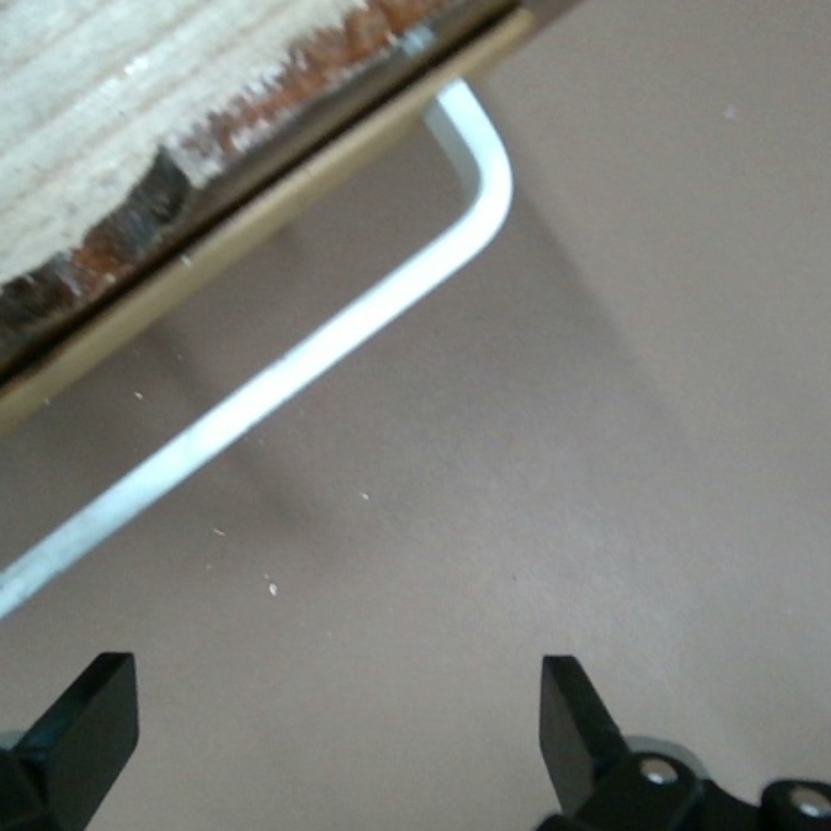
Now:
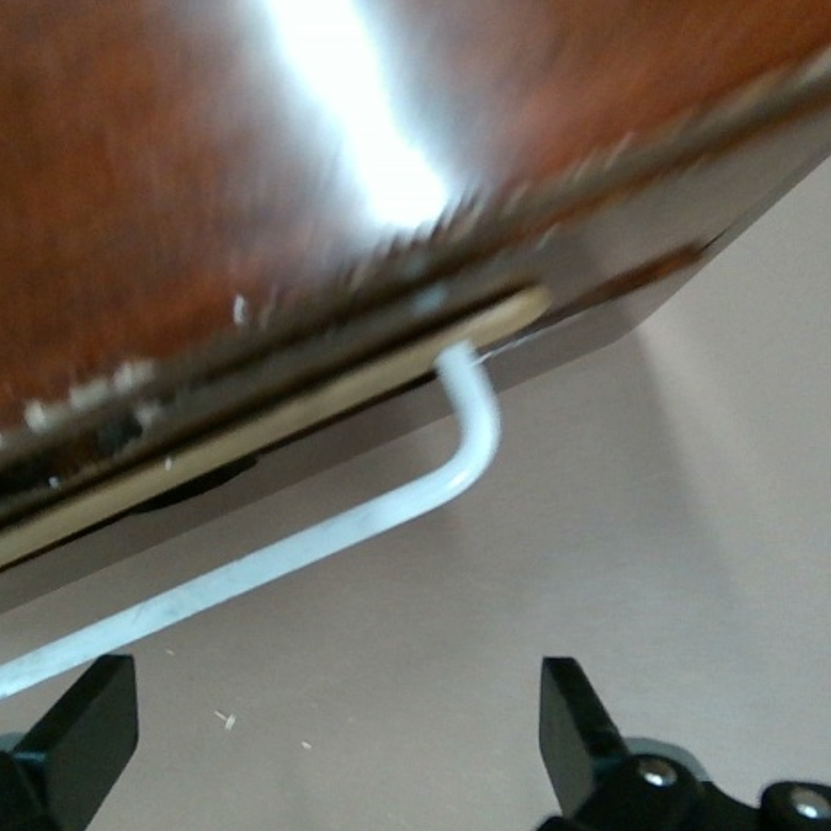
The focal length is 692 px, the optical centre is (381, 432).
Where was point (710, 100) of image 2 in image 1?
out of view
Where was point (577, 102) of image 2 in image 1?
out of view
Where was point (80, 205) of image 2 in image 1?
out of view
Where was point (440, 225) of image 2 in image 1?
out of view
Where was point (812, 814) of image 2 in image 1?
on the gripper
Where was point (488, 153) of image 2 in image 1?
out of view
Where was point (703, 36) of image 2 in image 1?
out of view
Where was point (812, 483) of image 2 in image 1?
[567, 23]
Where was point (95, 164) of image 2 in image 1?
out of view
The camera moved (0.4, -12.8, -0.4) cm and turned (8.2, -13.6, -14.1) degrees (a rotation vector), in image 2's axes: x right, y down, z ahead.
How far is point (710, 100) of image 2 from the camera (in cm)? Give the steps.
Same point in image 1: out of view, so can't triangulate
Depth ≈ 9.9 cm
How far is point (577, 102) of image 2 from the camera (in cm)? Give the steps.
Same point in image 1: out of view, so can't triangulate
Depth ≈ 10.0 cm
